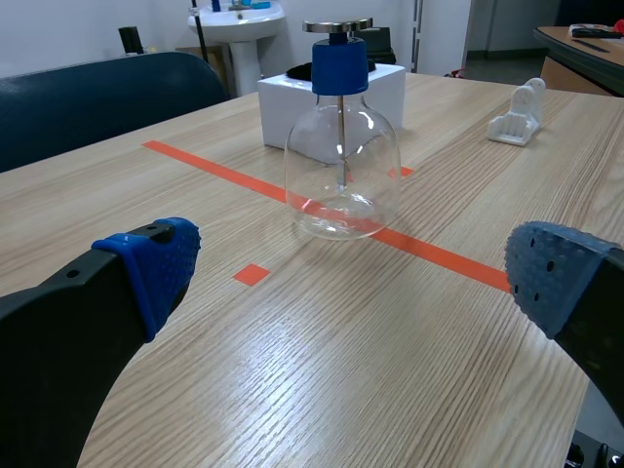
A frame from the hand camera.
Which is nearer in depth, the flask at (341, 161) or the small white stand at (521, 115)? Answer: flask
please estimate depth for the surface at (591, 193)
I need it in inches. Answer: 14
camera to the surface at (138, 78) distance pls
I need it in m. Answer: 0.64
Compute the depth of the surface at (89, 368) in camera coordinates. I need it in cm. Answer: 7
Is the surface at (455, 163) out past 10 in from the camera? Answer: Yes
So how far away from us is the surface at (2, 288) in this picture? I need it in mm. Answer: 280
